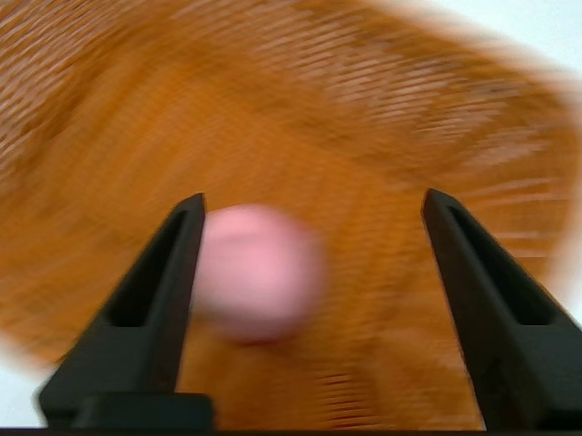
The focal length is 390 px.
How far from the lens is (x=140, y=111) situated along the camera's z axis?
254 mm

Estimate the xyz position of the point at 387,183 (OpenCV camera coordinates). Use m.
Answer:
(0.059, -0.022, 0.246)

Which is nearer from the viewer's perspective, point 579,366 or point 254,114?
point 579,366

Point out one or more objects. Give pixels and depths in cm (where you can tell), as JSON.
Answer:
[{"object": "peach", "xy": [254, 273]}, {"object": "basket", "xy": [70, 151], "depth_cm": 24.5}]

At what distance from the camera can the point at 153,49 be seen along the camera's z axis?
10.17 inches

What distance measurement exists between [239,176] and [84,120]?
10.9 centimetres

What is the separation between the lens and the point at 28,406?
0.218m

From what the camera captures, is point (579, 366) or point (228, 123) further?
point (228, 123)

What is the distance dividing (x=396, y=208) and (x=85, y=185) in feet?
0.637

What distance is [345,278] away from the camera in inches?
9.05

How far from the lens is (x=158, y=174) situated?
0.245m

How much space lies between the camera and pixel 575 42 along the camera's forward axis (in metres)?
0.279

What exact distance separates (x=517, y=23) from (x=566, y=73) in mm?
49

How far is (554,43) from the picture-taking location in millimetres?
278

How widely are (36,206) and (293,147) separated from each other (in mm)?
164

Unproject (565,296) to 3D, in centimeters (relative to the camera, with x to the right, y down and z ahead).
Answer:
(16.6, 4.8, 24.1)

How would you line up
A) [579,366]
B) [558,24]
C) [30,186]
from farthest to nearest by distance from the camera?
[558,24] → [30,186] → [579,366]

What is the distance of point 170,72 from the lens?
0.260 metres
